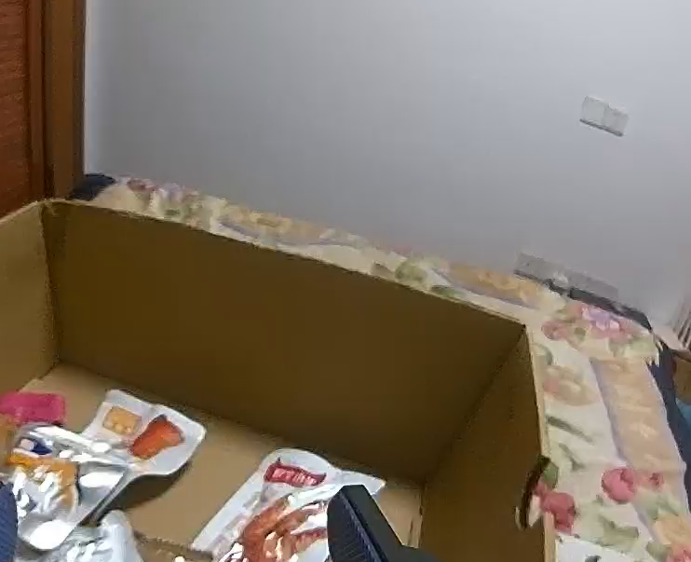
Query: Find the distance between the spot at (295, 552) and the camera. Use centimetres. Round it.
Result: 25
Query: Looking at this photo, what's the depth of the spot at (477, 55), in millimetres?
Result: 1795
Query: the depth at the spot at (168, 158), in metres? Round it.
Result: 2.15
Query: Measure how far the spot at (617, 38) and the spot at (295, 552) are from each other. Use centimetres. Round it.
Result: 196
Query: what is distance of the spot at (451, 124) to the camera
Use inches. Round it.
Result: 75
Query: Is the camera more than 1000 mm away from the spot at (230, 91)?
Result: yes
